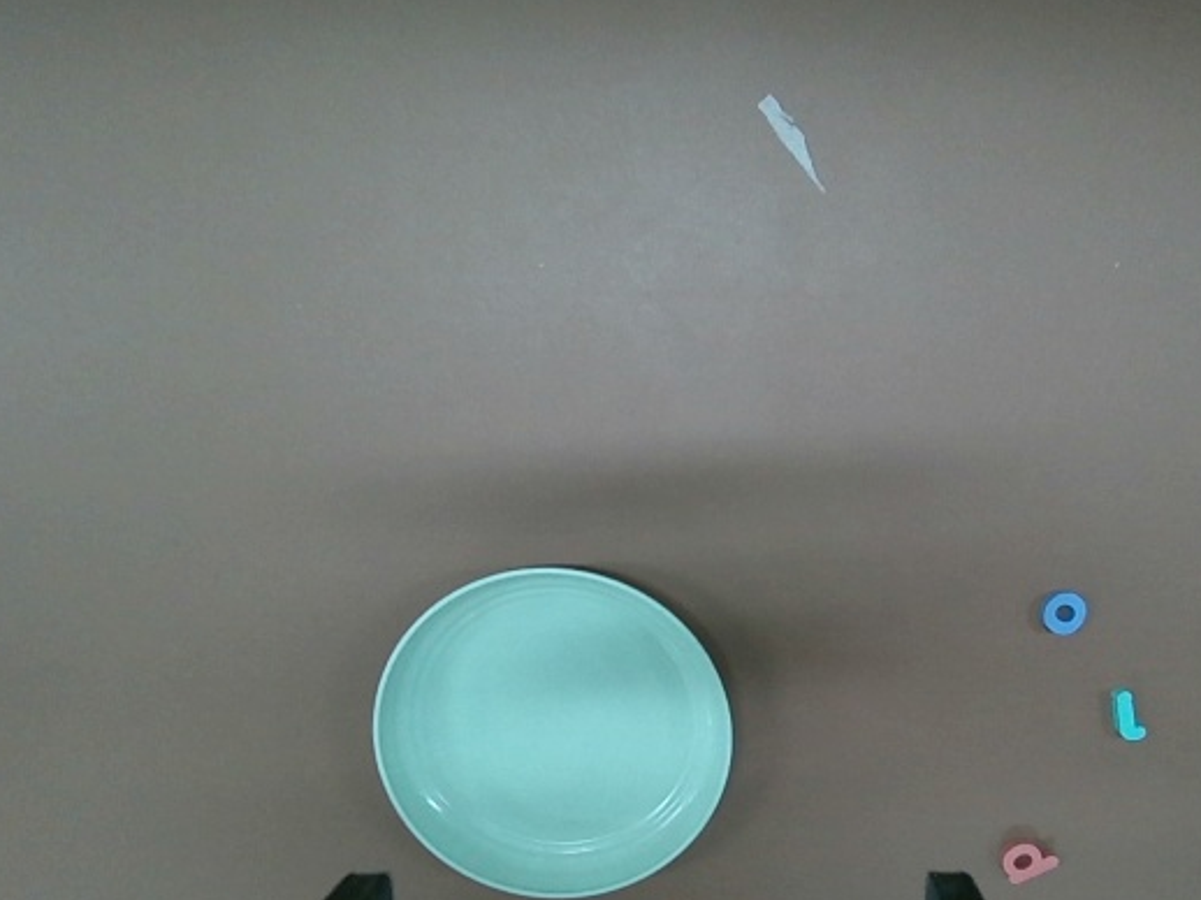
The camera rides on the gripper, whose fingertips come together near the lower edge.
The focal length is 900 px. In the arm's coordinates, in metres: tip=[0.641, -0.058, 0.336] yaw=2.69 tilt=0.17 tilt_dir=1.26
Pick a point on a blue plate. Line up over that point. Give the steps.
Blue plate: at (555, 717)
Spot straight below the gripper: (684, 508)
Offset right in the image ≈ -0.077 m
Offset up in the image ≈ -0.117 m
Image right, in the arm's axes = (cos(yaw), sin(yaw)) = (cos(2.69), sin(2.69)) = (-0.900, 0.436)
Image up, in the arm's axes = (-sin(yaw), cos(yaw)) = (-0.436, -0.900)
Move = offset right × image right + offset up × image up = -0.077 × (-0.900, 0.436) + (-0.117) × (-0.436, -0.900) = (0.120, 0.072) m
Target = tip + move = (0.641, -0.058) + (0.120, 0.072) = (0.761, 0.014) m
Distance to move = √(0.120² + 0.072²) = 0.140 m
Lined up to begin with (within 0.02 m)? 0.140 ≥ 0.02, so no
